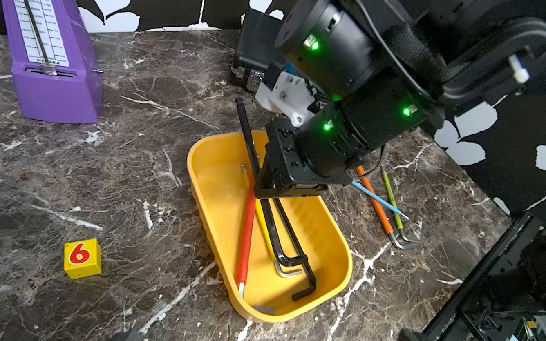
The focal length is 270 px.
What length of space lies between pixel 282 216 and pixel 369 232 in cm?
16.2

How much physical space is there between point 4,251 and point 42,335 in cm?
10.0

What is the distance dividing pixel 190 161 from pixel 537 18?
0.320 m

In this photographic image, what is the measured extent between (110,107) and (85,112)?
47mm

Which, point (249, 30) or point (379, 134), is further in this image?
point (249, 30)

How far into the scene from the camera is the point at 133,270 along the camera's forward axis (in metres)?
0.315

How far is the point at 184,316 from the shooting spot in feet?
0.990

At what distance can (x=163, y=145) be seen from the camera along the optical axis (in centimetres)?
43.3

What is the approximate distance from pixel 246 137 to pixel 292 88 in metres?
0.105

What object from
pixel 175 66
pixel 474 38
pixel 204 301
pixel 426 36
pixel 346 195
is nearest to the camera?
pixel 474 38

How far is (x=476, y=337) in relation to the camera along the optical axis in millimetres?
392

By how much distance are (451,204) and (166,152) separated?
22.20 inches

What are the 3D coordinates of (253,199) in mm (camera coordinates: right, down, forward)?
(-28, 41, 397)

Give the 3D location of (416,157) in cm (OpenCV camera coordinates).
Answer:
(32.7, -2.7, 63.3)

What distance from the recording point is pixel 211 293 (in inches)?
12.77

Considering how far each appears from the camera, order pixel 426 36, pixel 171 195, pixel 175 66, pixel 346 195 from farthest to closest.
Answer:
pixel 175 66 → pixel 346 195 → pixel 171 195 → pixel 426 36

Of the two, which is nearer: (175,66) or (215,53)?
(175,66)

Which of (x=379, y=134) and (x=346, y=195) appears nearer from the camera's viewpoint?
(x=379, y=134)

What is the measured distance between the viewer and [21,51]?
0.353m

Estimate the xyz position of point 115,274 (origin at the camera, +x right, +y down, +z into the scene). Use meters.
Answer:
(-0.180, 0.111, 0.307)

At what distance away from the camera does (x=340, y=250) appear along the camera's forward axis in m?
0.344

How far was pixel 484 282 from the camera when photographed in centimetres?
45.0

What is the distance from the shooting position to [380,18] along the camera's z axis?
173 mm
